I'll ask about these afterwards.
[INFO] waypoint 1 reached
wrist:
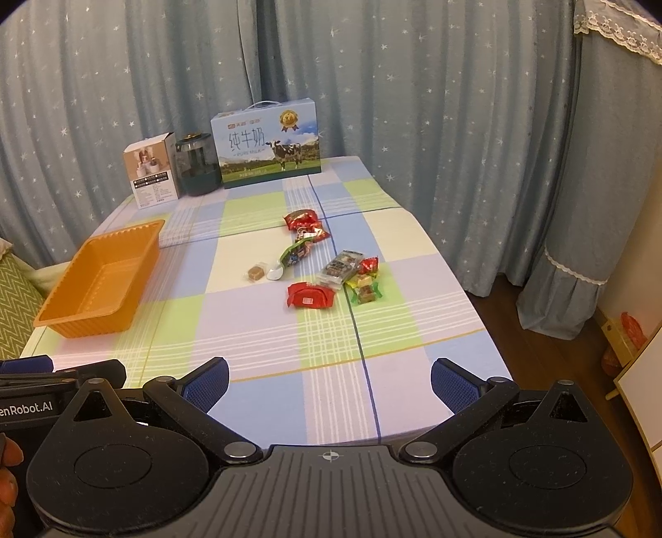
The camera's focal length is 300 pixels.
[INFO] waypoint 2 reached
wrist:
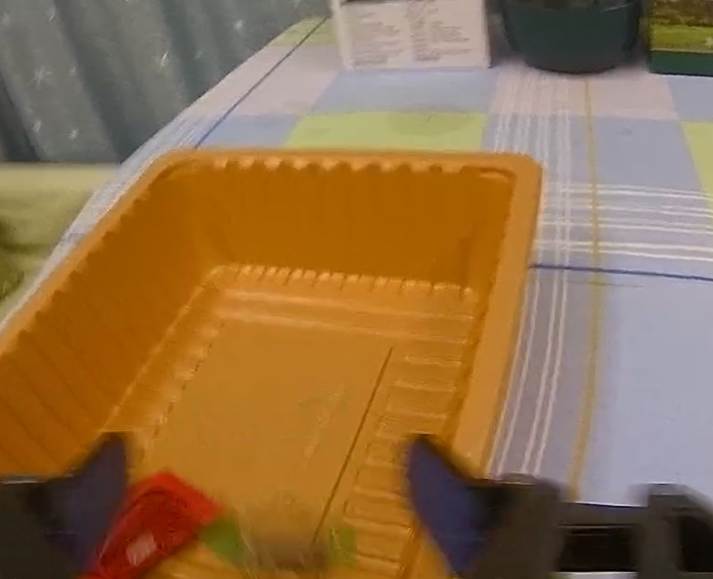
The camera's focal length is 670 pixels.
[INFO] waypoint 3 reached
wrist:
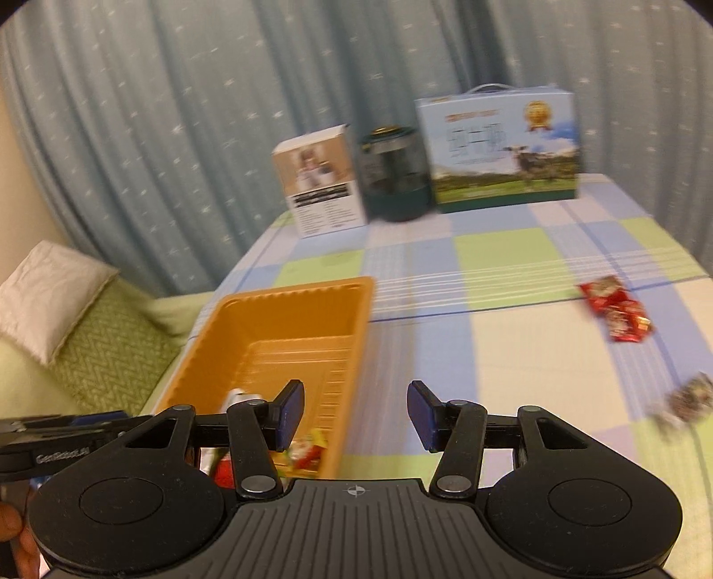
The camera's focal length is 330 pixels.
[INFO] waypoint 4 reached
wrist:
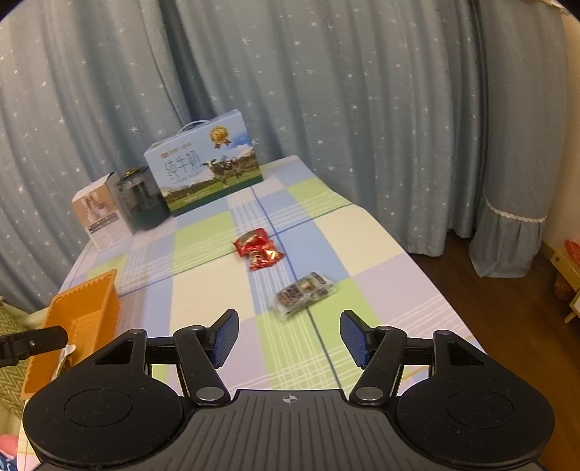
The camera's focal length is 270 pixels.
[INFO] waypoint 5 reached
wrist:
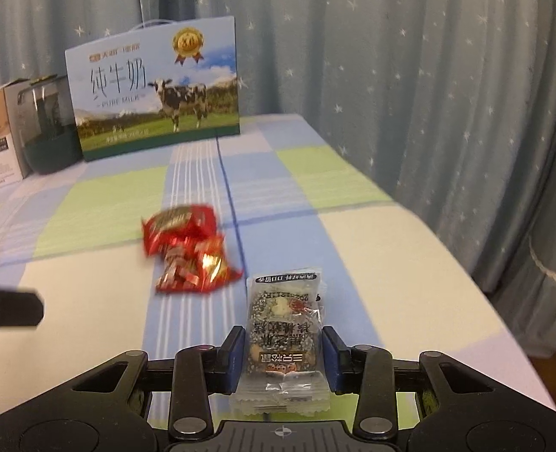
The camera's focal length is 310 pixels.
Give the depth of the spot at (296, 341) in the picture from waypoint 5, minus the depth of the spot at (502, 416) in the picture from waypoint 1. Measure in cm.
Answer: 6.1 cm.
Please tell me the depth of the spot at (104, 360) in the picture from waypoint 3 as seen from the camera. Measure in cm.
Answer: About 81.6 cm.
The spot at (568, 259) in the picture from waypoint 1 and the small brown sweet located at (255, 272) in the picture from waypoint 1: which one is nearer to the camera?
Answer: The small brown sweet located at (255, 272) in the picture from waypoint 1.
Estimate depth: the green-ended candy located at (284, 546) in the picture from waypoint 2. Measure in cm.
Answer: About 24.7 cm.
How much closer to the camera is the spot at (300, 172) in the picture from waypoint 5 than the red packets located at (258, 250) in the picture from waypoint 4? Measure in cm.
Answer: 10.0 cm.
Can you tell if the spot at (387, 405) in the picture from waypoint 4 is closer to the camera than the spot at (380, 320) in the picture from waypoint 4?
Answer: Yep.
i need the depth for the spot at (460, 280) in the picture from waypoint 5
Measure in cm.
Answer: About 21.8 cm.
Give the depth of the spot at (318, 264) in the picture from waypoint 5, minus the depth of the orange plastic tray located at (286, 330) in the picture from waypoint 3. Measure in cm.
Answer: -18.0 cm.
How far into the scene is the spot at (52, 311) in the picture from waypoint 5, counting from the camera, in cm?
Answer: About 19.7 cm.
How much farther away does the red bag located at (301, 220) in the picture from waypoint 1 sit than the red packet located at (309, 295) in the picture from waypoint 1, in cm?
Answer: About 15.9 cm.
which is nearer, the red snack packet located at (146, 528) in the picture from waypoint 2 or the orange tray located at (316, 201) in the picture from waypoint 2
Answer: The red snack packet.
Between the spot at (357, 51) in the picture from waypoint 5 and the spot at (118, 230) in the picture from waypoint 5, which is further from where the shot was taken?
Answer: The spot at (357, 51) in the picture from waypoint 5.
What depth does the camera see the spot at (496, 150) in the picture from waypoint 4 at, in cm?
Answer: About 84.7 cm.
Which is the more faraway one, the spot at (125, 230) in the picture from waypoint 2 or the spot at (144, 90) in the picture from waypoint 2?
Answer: The spot at (144, 90) in the picture from waypoint 2.
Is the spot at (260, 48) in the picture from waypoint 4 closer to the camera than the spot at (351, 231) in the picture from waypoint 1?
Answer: Nope.
